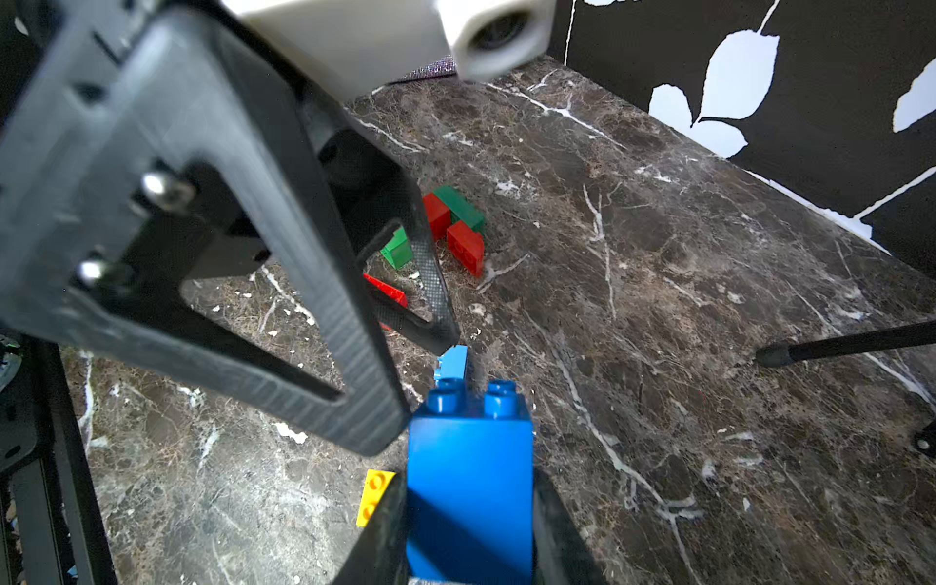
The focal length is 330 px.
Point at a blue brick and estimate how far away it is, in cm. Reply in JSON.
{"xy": [469, 470], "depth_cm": 8.0}
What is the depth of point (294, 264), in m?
0.065
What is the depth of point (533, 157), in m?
0.425
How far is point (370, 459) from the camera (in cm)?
26.6
